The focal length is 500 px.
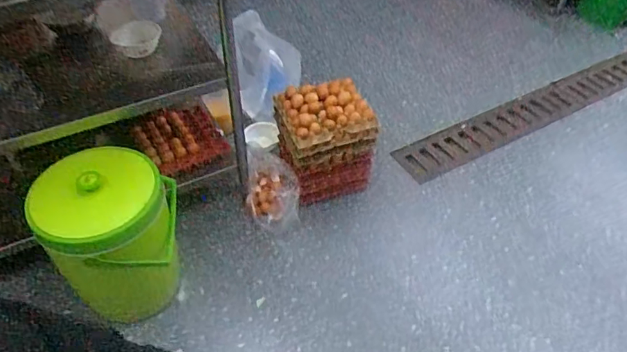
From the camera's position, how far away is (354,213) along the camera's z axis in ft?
5.742

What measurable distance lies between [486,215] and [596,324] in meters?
0.482

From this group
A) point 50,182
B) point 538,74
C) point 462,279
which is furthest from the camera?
point 538,74

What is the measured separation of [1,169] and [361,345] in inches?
41.79

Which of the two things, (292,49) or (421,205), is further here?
(292,49)

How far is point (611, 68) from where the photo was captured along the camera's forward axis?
86.24 inches

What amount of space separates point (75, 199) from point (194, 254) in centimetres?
52.6

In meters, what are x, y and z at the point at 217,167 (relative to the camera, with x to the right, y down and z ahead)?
(-0.319, -0.027, 1.667)

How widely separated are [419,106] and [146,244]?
5.002 feet

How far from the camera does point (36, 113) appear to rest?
1.322 meters

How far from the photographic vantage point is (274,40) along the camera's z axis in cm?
216.1

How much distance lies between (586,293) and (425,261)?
1.618 feet

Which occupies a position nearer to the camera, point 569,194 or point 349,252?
point 349,252

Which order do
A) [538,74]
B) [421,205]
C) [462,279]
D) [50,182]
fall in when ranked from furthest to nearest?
[538,74] > [421,205] > [462,279] > [50,182]

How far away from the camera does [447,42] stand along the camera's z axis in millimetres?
2365

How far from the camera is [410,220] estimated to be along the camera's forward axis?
1.784m

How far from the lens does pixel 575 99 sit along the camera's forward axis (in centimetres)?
213.7

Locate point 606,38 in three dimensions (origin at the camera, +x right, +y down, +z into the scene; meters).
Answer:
(1.426, -0.670, 2.440)

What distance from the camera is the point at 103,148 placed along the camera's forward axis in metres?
1.293

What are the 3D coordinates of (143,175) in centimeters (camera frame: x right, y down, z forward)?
(-43.1, -0.1, 127.4)

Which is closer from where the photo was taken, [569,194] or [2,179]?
[2,179]

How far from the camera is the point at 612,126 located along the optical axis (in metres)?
2.060

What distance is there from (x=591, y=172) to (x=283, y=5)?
147.2cm
